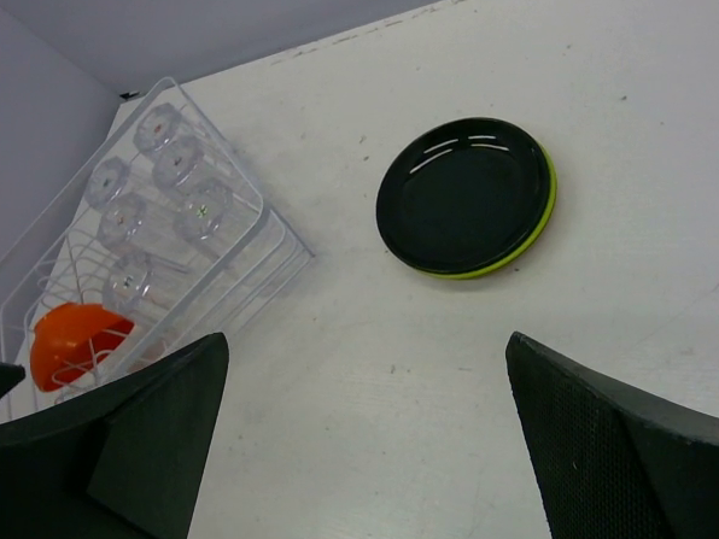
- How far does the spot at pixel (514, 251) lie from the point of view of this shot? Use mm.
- approximately 358 millimetres
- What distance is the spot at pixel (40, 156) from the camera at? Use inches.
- approximately 30.8 inches
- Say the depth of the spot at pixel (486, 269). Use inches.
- approximately 14.4 inches
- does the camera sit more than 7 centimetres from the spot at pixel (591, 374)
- yes
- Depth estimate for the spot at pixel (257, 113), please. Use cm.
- approximately 64.1 centimetres
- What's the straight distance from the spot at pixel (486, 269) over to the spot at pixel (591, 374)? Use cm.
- approximately 26.4 centimetres
